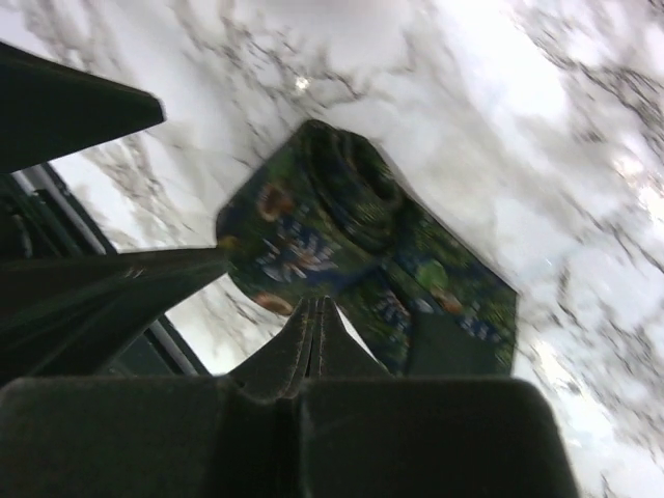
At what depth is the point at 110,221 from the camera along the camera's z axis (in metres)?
0.312

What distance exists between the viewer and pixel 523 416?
0.032 m

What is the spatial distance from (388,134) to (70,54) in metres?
0.237

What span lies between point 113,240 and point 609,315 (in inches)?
12.98

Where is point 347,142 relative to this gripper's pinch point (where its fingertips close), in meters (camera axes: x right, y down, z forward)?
(0.012, -0.068, 0.032)

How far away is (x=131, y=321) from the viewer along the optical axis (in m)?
0.128

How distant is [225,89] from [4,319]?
0.184 meters

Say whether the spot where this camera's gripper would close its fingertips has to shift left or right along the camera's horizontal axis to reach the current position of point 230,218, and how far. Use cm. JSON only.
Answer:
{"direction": "left", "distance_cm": 4.3}

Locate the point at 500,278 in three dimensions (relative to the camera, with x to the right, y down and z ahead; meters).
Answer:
(0.082, 0.014, 0.200)

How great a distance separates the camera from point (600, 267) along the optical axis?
18.0cm

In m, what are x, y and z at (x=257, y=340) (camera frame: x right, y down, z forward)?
(-0.053, 0.062, 0.283)

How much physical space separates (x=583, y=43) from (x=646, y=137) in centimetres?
4.5

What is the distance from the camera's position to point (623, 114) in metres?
0.161

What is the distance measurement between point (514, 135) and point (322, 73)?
0.325ft

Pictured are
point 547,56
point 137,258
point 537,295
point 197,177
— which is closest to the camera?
point 137,258

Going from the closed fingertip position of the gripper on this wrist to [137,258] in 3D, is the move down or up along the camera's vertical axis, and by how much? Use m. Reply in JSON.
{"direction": "up", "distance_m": 0.017}

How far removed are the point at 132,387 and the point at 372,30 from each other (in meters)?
0.199

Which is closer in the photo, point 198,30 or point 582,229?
point 582,229

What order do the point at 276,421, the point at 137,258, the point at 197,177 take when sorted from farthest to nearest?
the point at 197,177, the point at 137,258, the point at 276,421

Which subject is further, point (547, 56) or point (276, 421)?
point (547, 56)

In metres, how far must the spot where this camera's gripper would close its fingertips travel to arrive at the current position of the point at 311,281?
0.032

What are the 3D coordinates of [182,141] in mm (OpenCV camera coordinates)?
(-98, -70, 260)

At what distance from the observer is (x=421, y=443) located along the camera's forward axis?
3.0 cm

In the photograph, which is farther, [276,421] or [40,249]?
[40,249]

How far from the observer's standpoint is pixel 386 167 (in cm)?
19.1

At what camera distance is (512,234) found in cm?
19.2

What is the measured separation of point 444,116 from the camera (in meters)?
0.190
